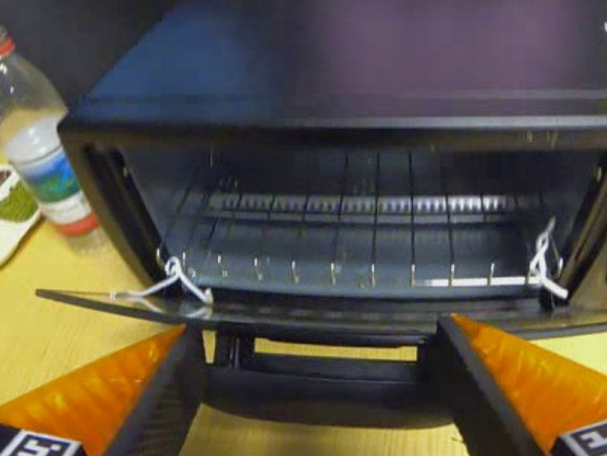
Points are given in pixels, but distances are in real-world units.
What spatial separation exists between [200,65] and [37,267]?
0.298 metres

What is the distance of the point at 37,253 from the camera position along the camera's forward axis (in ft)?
1.342

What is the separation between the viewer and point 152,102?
19.6 centimetres

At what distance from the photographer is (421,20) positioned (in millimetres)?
238

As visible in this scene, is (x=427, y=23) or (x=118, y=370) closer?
(x=118, y=370)

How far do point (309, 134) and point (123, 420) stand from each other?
12.9 centimetres

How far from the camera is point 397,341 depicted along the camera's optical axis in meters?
0.150

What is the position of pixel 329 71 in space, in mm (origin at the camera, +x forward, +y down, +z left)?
(205, -78, -11)

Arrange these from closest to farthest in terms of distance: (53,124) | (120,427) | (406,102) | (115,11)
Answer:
(120,427) → (406,102) → (53,124) → (115,11)

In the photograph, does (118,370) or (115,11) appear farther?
(115,11)

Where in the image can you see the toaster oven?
(398, 167)

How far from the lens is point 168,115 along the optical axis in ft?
0.614

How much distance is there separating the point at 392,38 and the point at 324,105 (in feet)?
0.249

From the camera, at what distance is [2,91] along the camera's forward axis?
28.7 centimetres

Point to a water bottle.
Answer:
(34, 134)

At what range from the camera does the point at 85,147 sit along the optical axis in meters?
0.200

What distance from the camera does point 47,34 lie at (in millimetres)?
616

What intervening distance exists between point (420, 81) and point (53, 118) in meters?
0.268

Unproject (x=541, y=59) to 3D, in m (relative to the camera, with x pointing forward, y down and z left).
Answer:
(0.199, -0.086, -0.114)
